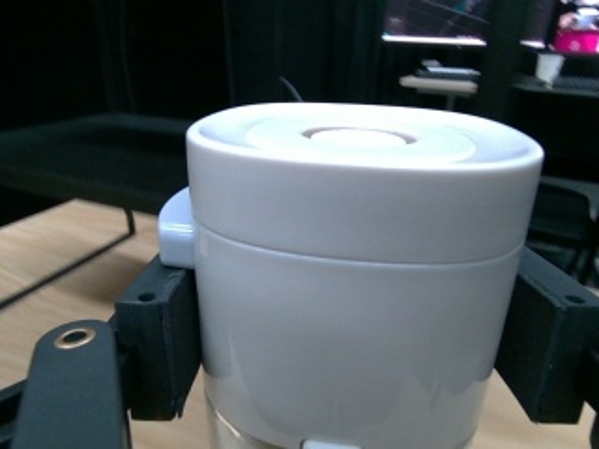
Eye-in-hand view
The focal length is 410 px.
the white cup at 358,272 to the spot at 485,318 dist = 26mm
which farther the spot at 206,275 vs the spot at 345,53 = The spot at 345,53
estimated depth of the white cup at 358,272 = 59mm
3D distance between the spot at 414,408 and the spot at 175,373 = 42mm
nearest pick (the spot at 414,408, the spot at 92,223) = The spot at 414,408
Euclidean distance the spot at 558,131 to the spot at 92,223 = 1050mm
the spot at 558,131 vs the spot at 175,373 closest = The spot at 175,373
